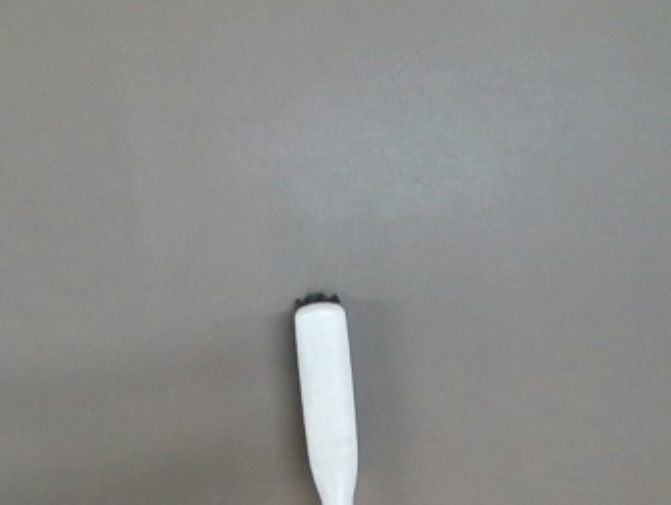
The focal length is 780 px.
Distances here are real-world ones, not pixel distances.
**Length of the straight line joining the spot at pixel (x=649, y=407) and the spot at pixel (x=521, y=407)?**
10.7 centimeters

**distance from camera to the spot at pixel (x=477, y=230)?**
62.7 centimeters

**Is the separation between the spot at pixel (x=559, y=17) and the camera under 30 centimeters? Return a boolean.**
False

